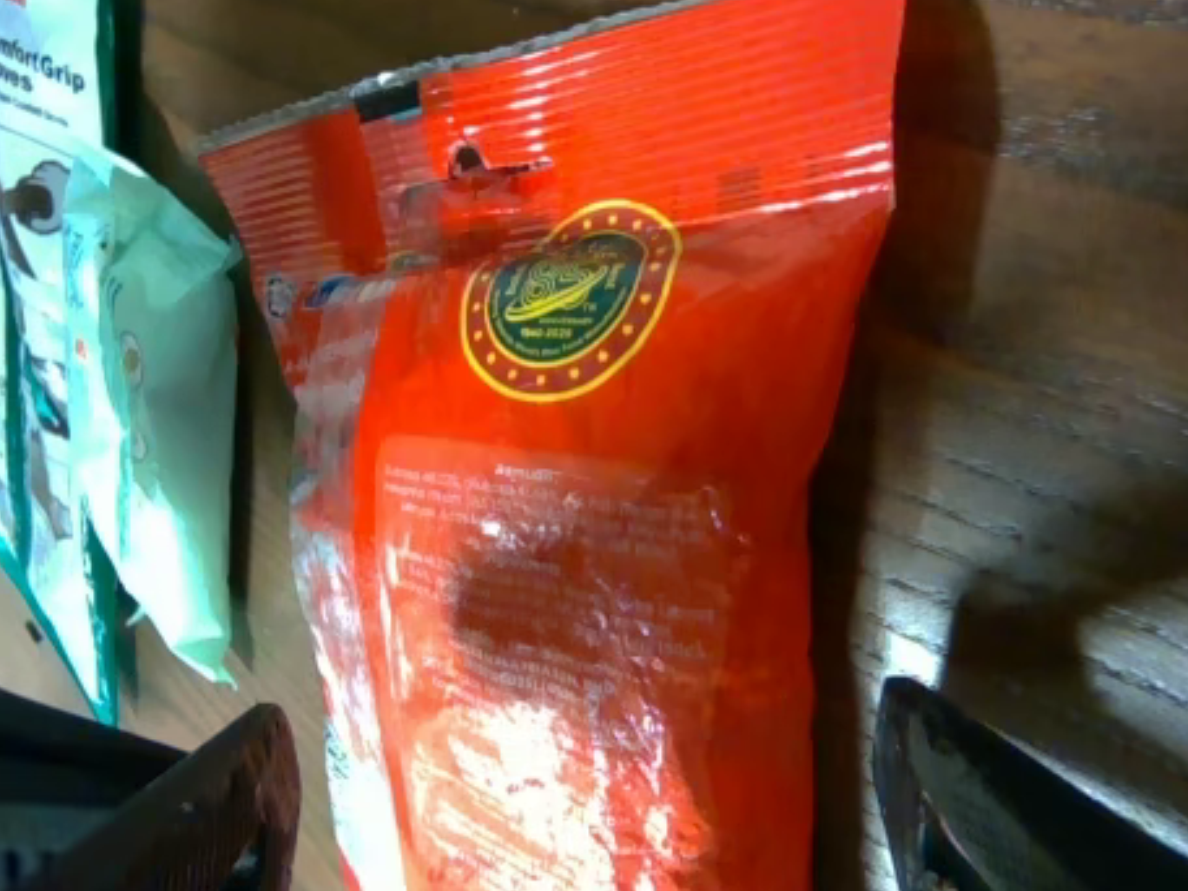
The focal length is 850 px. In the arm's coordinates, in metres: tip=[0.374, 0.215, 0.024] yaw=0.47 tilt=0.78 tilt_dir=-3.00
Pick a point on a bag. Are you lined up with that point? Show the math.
Bag: at (564, 222)
Where the gripper would land, going straight down: (611, 737)
Error right in the picture ≈ -0.022 m
Error up in the picture ≈ 0.061 m
Picture right, in the arm's axes = (cos(yaw), sin(yaw)) = (cos(0.47), sin(0.47)) = (0.892, 0.453)
Picture up, in the arm's axes = (-sin(yaw), cos(yaw)) = (-0.453, 0.892)
Move = error right × picture right + error up × picture up = -0.022 × (0.892, 0.453) + 0.061 × (-0.453, 0.892) = (-0.047, 0.044) m
New position = tip + move = (0.374, 0.215) + (-0.047, 0.044) = (0.327, 0.259) m
Distance to move = √((-0.047)² + 0.044²) = 0.064 m
Lined up (within 0.02 m)? 0.064 ≥ 0.02, so no
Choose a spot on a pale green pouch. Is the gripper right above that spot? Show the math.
Pale green pouch: at (147, 261)
Where the gripper would land, going straight down: (611, 737)
Error right in the picture ≈ -0.139 m
Error up in the picture ≈ 0.057 m
Picture right, in the arm's axes = (cos(yaw), sin(yaw)) = (cos(0.47), sin(0.47)) = (0.892, 0.453)
Picture up, in the arm's axes = (-sin(yaw), cos(yaw)) = (-0.453, 0.892)
Move = error right × picture right + error up × picture up = -0.139 × (0.892, 0.453) + 0.057 × (-0.453, 0.892) = (-0.150, -0.012) m
New position = tip + move = (0.374, 0.215) + (-0.150, -0.012) = (0.224, 0.203) m
Distance to move = √((-0.150)² + (-0.012)²) = 0.150 m
Lined up (within 0.02 m)? 0.150 ≥ 0.02, so no
